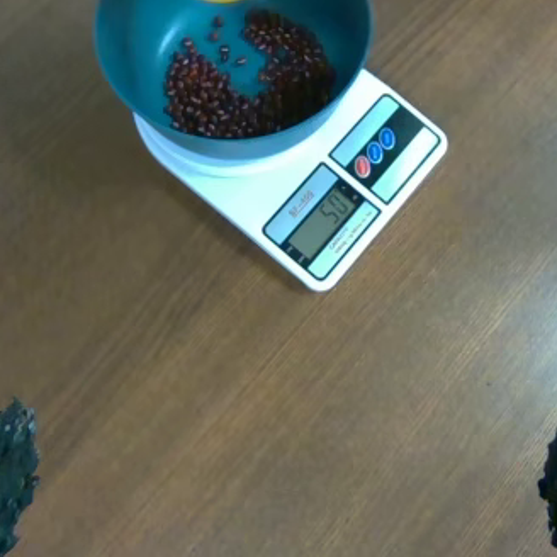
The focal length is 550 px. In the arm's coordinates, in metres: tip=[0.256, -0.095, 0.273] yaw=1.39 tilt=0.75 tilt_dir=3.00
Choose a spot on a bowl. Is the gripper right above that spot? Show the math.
Bowl: at (150, 14)
Going straight down, the gripper lands at: (309, 425)
Offset right in the picture ≈ -0.111 m
Offset up in the picture ≈ 0.269 m
Picture right, in the arm's axes = (cos(yaw), sin(yaw)) = (cos(1.39), sin(1.39)) = (0.180, 0.984)
Picture up, in the arm's axes = (-sin(yaw), cos(yaw)) = (-0.984, 0.180)
Move = offset right * picture right + offset up * picture up = -0.111 * (0.180, 0.984) + 0.269 * (-0.984, 0.180) = (-0.285, -0.061) m
New position = tip + move = (0.256, -0.095) + (-0.285, -0.061) = (-0.029, -0.156) m
Length of the move = sqrt((-0.285)^2 + (-0.061)^2) = 0.291 m
Lined up (within 0.02 m)? 0.291 >= 0.02, so no
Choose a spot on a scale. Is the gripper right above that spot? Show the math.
Scale: at (311, 199)
Going straight down, the gripper lands at: (309, 425)
Offset right in the picture ≈ 0.001 m
Offset up in the picture ≈ 0.153 m
Picture right, in the arm's axes = (cos(yaw), sin(yaw)) = (cos(1.39), sin(1.39)) = (0.180, 0.984)
Picture up, in the arm's axes = (-sin(yaw), cos(yaw)) = (-0.984, 0.180)
Move = offset right * picture right + offset up * picture up = 0.001 * (0.180, 0.984) + 0.153 * (-0.984, 0.180) = (-0.150, 0.029) m
New position = tip + move = (0.256, -0.095) + (-0.150, 0.029) = (0.106, -0.066) m
Length of the move = sqrt((-0.150)^2 + 0.029^2) = 0.153 m
Lined up (within 0.02 m)? 0.153 >= 0.02, so no
